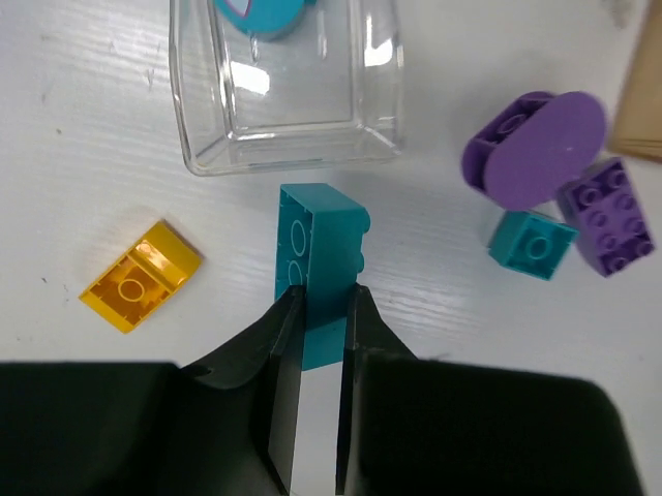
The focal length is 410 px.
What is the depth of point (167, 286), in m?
0.207
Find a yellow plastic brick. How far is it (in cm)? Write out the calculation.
Pixel: (150, 273)
Opposite edges: (104, 316), (183, 241)
Size in pixels = √((183 − 104)² + (316 − 241)²) = 109 px
True size ≈ 5.7 cm
Distance = focal length × true size ÷ size in pixels = 410 × 5.7 ÷ 109 = 21.4 cm
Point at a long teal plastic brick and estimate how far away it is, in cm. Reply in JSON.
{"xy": [323, 224], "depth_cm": 13.0}
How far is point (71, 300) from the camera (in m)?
0.230
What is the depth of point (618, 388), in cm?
28.8
